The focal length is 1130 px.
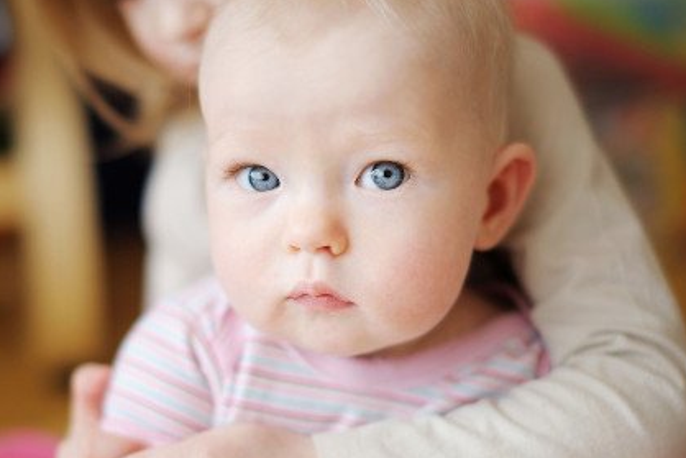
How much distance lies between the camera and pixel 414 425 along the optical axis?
0.60 meters

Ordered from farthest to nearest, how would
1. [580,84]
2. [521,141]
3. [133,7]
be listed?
[580,84] → [133,7] → [521,141]

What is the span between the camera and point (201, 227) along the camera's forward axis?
0.86 m

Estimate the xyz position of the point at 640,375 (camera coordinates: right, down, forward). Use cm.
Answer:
(16, 8, 62)

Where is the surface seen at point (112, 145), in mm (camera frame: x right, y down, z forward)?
(-355, -129, 1739)

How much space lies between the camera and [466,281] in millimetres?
733

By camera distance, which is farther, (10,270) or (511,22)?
(10,270)

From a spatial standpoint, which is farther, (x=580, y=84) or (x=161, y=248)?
(x=580, y=84)

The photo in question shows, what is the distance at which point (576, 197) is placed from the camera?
688mm

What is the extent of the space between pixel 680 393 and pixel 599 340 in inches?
2.0

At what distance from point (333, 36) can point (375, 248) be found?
104 mm

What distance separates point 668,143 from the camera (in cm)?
171

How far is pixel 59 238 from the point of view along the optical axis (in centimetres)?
135

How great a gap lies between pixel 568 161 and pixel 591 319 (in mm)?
100

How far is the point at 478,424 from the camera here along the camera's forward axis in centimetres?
60

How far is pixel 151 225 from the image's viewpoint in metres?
0.92

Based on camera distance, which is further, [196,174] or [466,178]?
[196,174]

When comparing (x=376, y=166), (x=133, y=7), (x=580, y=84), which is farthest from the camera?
(x=580, y=84)

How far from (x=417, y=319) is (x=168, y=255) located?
14.3 inches

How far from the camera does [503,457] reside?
586mm

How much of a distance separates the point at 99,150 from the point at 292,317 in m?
1.23

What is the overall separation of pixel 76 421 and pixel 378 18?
1.00ft

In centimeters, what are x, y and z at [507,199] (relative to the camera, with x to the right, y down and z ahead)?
(9, -2, 64)
